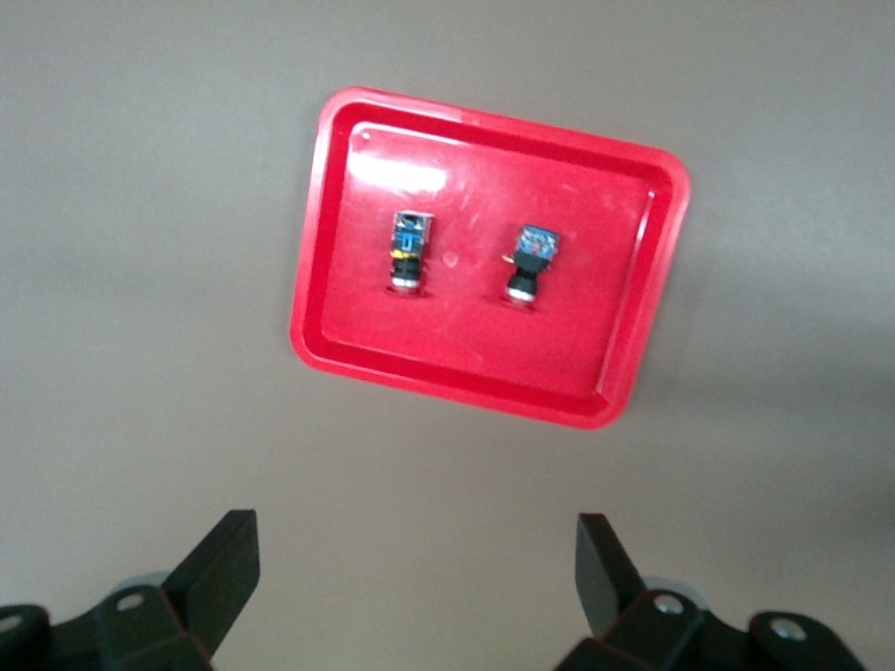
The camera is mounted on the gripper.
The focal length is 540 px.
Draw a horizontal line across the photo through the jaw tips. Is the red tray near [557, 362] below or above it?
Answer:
above
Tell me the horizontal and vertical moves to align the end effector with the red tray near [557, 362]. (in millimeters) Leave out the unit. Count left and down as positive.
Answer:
[-115, -8]
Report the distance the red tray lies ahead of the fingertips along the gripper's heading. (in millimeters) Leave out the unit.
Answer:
382
